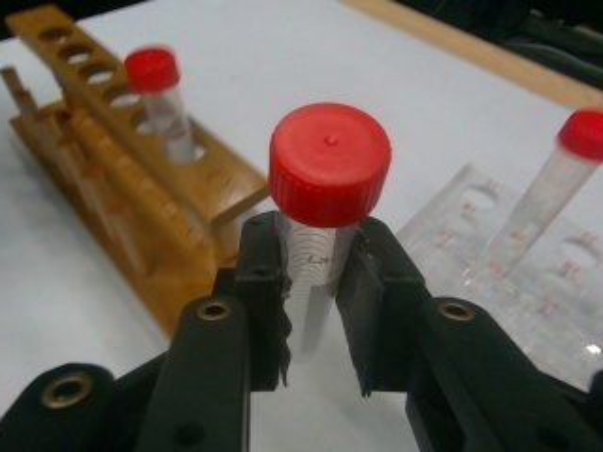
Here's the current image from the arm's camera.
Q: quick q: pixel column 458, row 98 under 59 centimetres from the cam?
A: yes
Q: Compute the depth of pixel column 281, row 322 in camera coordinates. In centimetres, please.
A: About 7.9 centimetres.
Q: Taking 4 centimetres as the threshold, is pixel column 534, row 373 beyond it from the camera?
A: yes
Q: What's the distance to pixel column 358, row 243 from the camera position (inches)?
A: 3.5 inches, roughly.
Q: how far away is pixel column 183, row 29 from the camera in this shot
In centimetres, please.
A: About 44.7 centimetres from the camera.
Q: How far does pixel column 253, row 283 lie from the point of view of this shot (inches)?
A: Depth: 2.9 inches.
